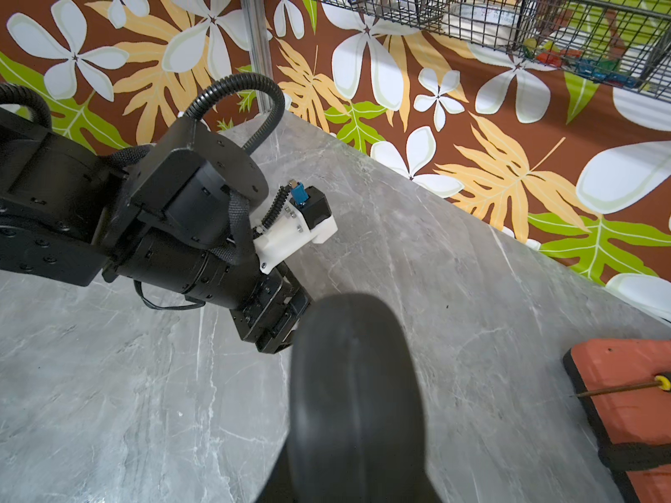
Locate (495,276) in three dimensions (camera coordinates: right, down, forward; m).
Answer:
(0.261, 0.039, 0.451)

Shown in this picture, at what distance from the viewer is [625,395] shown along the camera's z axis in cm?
28.9

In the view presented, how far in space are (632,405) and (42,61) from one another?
928 millimetres

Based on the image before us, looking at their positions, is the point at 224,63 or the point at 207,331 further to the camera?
the point at 224,63

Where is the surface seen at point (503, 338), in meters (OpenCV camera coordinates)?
(0.236, 0.114, 0.388)

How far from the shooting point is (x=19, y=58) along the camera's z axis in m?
0.462

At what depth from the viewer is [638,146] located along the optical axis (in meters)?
0.351

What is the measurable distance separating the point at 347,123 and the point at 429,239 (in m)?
0.347

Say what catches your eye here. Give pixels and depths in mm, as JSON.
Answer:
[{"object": "orange-red tool case", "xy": [663, 413], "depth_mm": 278}]

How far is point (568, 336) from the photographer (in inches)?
15.35

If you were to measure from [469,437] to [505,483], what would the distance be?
4.8 cm

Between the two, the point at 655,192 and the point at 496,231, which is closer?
the point at 655,192

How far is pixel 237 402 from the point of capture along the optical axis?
0.337 meters

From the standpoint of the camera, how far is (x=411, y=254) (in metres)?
0.478

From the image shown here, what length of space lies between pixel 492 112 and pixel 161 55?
2.140 feet

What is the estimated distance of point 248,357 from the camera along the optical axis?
0.369 m

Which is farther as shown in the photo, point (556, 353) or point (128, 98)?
point (128, 98)

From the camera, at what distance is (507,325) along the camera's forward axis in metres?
0.400
